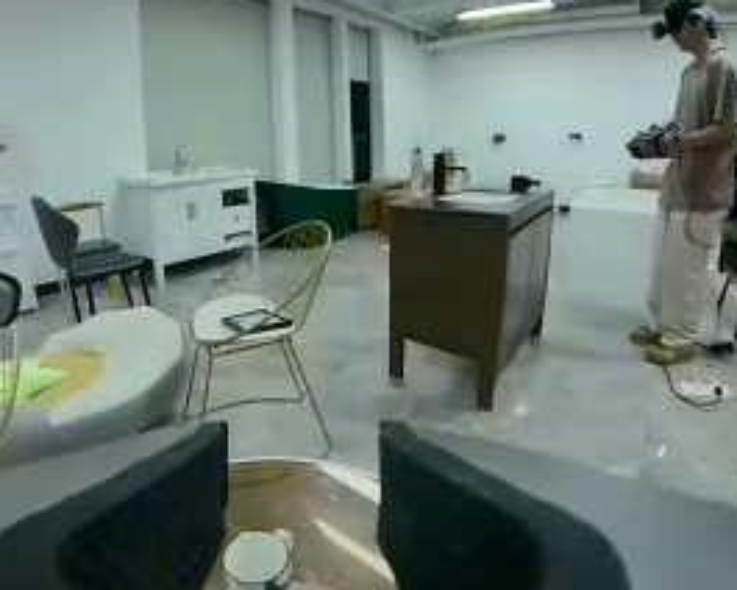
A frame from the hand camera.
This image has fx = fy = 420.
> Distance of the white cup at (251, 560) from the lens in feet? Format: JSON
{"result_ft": 1.4}
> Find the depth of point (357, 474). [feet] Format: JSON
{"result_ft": 2.3}
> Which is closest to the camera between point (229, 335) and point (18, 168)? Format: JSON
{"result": "point (229, 335)"}
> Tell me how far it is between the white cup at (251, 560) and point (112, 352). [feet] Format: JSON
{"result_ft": 4.0}
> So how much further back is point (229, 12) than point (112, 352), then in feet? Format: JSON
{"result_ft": 6.2}
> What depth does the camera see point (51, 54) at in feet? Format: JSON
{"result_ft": 6.7}
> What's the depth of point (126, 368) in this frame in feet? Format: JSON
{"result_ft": 3.9}
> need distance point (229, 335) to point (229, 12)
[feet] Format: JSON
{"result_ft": 11.8}
